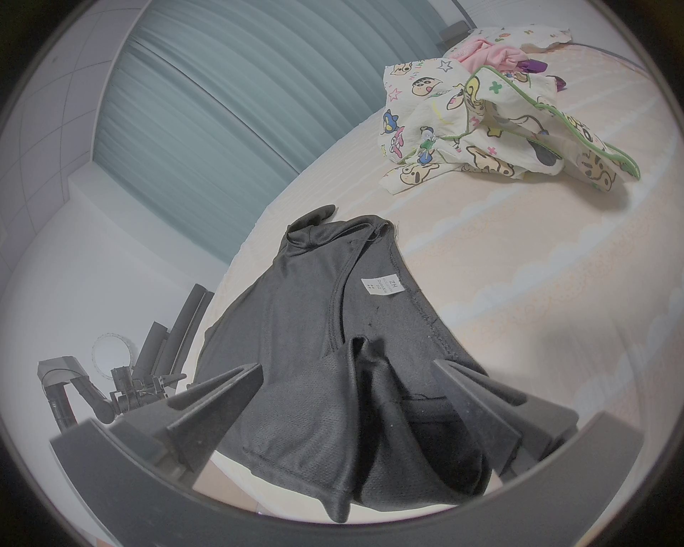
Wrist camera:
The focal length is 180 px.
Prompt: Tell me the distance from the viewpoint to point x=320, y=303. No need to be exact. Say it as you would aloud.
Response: Eight inches.

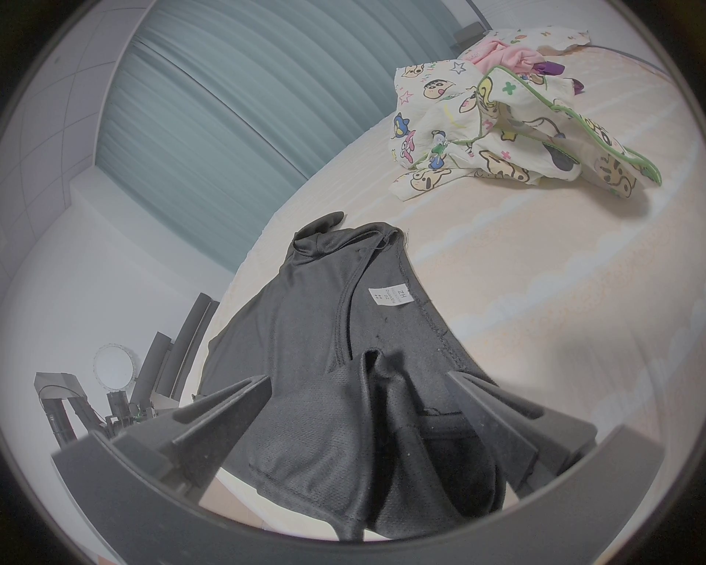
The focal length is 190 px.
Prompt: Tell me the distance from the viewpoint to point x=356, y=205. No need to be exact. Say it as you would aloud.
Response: Thirteen inches.

